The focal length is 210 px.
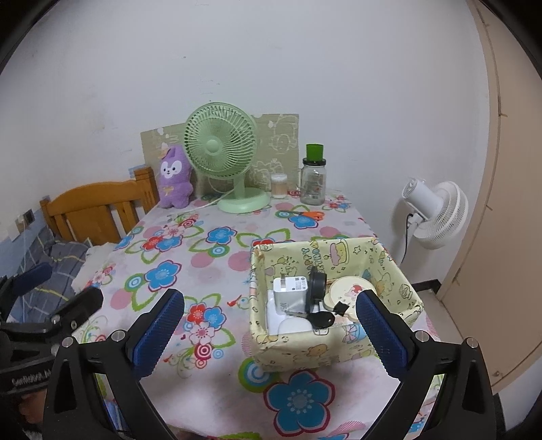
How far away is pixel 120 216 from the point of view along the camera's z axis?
76.8 centimetres

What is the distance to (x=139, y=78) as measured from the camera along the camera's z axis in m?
0.50

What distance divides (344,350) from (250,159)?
0.47 meters

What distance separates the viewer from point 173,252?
0.45 m

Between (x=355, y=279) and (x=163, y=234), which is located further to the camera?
(x=163, y=234)

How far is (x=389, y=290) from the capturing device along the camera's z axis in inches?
9.66

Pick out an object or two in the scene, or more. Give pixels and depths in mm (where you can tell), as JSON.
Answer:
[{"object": "white charger", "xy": [291, 291], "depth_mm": 268}, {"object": "black cap", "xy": [317, 285], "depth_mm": 276}, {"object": "glass jar", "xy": [313, 183]}, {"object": "desk", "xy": [209, 258], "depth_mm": 434}, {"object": "black key", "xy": [320, 319], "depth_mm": 258}, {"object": "green fan", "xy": [220, 149], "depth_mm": 477}]

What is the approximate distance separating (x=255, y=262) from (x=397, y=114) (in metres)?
0.78

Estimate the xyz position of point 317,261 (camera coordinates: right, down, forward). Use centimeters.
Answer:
(7.4, 4.4, 31.1)

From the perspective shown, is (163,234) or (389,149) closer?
(163,234)

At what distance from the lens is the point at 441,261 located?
987 mm

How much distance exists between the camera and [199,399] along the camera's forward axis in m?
0.19

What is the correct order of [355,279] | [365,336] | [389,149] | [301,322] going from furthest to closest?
[389,149] → [355,279] → [301,322] → [365,336]

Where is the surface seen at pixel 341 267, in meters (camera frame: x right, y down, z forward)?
(0.117, 0.058, 0.318)

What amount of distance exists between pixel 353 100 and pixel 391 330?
76.2 cm

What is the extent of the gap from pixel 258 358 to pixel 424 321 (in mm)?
278

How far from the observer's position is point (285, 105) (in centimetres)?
60.6

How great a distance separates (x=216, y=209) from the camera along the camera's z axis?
2.129 feet
